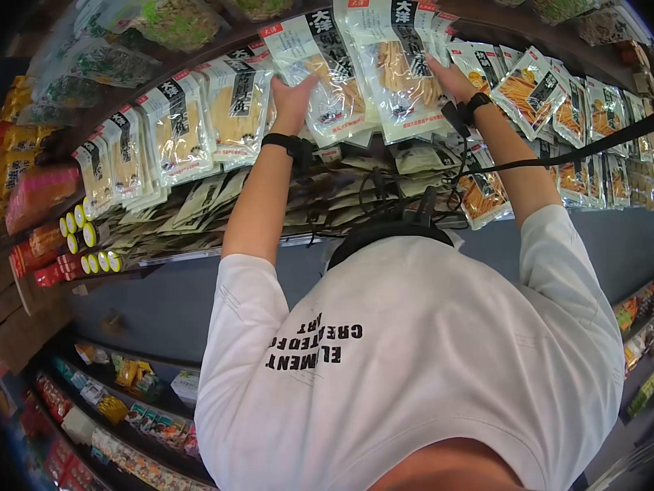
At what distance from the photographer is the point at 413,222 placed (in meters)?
0.411

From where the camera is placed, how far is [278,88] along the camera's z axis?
39.1cm

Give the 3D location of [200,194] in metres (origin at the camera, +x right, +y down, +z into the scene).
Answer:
(-0.360, -0.146, 0.644)

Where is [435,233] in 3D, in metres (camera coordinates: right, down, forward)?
(0.186, -0.021, 0.405)

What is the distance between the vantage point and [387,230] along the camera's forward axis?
0.409 m

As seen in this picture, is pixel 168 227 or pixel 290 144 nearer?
pixel 290 144

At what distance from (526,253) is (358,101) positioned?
1.276 feet

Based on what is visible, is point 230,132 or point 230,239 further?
point 230,132

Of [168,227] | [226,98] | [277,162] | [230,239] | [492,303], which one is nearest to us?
[492,303]

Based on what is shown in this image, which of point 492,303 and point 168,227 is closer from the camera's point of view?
point 492,303

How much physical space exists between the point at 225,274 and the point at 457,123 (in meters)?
0.435

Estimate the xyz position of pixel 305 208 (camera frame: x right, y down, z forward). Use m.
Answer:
(-0.053, -0.091, 0.609)

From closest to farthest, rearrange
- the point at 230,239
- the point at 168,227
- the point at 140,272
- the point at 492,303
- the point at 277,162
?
the point at 492,303, the point at 230,239, the point at 277,162, the point at 168,227, the point at 140,272

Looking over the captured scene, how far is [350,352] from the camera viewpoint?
198 millimetres

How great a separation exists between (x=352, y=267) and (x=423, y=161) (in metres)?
0.347

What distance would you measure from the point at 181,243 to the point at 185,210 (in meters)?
0.102

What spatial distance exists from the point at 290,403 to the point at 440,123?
514mm

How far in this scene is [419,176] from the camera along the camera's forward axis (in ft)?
1.671

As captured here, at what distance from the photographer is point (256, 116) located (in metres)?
0.487

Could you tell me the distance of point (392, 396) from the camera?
0.508 ft

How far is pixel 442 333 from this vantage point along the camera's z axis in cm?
19.8

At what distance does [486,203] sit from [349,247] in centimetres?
46.3

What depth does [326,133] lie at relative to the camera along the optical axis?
44.1 centimetres
